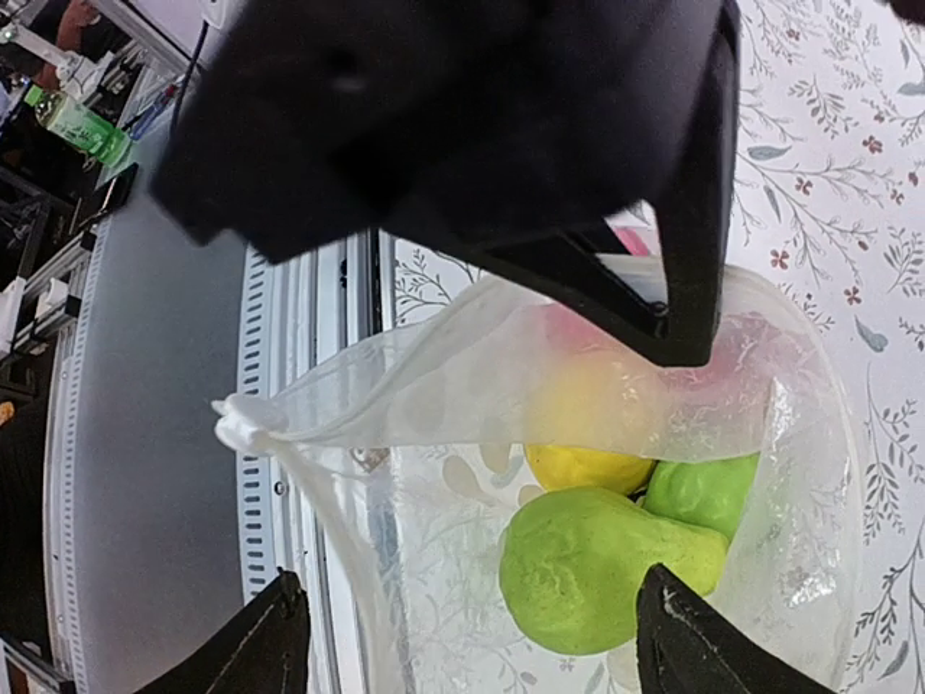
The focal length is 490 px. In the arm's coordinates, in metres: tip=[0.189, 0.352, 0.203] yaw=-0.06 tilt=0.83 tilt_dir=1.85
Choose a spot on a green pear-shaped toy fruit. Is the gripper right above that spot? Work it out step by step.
Green pear-shaped toy fruit: pixel (607, 568)
Where the gripper would land: (544, 556)
Gap right in the image: about 0.022 m
Gap up in the image: about -0.006 m
Image right, in the arm's axes = (cos(yaw), sin(yaw)) = (cos(-0.06), sin(-0.06)) = (0.998, -0.060)
Image up, in the arm's axes = (-sin(yaw), cos(yaw)) = (0.060, 0.998)
Move = gap right * image right + gap up * image up = 0.022 * (0.998, -0.060) + (-0.006) * (0.060, 0.998) = (0.022, -0.007) m
Goal = tip + move = (0.189, 0.352) + (0.022, -0.007) = (0.211, 0.345) m
Length of the move = sqrt(0.022^2 + (-0.007)^2) = 0.023 m
Lined up (within 0.02 m)? 0.023 >= 0.02, so no
